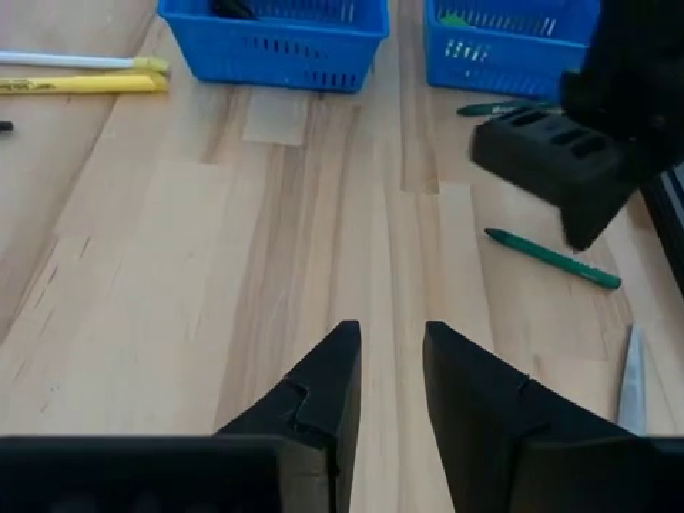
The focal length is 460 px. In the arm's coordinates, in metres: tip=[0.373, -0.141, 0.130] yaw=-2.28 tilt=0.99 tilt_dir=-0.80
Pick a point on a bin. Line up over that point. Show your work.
Bin: at (513, 44)
Where the gripper would land: (337, 463)
Gap right in the image ≈ 0.116 m
Gap up in the image ≈ 0.272 m
Image right, in the arm's axes = (cos(yaw), sin(yaw)) = (cos(-2.28), sin(-2.28)) = (-0.651, -0.759)
Image up, in the arm's axes = (-sin(yaw), cos(yaw)) = (0.759, -0.651)
Move = gap right × image right + gap up × image up = 0.116 × (-0.651, -0.759) + 0.272 × (0.759, -0.651) = (0.131, -0.265) m
New position = tip + move = (0.373, -0.141) + (0.131, -0.265) = (0.504, -0.406) m
Length of the move = √(0.131² + (-0.265)²) = 0.296 m
Already lined up (within 0.02 m)? 0.296 ≥ 0.02, so no
